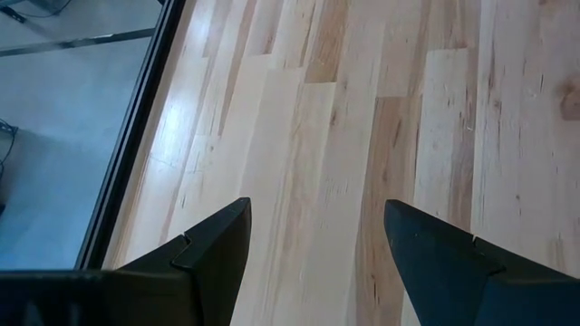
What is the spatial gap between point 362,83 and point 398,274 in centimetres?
18.9

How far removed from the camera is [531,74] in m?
0.247

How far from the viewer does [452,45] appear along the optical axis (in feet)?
0.920

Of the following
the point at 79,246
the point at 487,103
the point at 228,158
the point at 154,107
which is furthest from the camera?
the point at 79,246

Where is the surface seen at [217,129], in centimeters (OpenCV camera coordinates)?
(-9.4, -4.5, 36.9)

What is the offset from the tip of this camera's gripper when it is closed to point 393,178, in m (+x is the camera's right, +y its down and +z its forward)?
(0.083, -0.007, 0.158)

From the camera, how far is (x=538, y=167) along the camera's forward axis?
0.742 ft

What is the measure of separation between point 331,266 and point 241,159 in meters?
0.155

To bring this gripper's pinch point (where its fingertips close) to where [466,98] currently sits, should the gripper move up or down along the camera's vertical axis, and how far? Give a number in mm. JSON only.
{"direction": "up", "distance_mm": 80}

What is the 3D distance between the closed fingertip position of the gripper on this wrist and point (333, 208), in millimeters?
176

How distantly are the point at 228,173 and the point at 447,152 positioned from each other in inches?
8.97

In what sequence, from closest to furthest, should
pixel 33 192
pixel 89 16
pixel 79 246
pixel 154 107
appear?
pixel 154 107 → pixel 79 246 → pixel 33 192 → pixel 89 16

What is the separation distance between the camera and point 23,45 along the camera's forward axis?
293.2 cm

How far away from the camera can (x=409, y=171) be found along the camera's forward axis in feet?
0.866

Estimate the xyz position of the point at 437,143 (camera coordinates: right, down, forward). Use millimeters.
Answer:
(130, -20, 261)

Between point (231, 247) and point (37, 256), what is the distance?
2482 mm

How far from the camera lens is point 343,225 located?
27.4cm

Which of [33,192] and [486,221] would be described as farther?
[33,192]

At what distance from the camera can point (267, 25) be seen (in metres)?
0.386

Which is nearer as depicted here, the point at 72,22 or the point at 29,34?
the point at 72,22

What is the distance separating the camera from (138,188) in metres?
0.396

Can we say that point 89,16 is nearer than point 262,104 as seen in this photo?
No

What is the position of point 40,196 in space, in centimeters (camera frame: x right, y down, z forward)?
(-178.2, 22.3, 205.6)

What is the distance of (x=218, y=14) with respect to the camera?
43.3 centimetres

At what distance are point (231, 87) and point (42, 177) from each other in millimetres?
2469

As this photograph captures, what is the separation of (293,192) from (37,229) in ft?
7.940

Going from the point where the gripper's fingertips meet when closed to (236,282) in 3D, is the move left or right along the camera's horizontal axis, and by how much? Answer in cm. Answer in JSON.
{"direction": "left", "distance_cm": 2.7}
